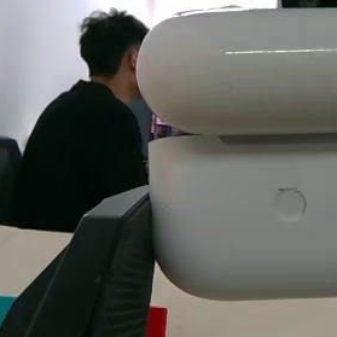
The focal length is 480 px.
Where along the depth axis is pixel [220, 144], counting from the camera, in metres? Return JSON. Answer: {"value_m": 0.088}
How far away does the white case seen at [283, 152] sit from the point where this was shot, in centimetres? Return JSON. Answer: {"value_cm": 8.6}
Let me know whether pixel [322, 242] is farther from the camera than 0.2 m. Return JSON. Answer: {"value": false}
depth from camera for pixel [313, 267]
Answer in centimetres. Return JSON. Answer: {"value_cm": 8.5}
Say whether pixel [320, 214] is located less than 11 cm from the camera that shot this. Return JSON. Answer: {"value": true}
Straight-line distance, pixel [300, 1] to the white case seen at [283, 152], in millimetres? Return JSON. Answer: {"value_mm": 115}
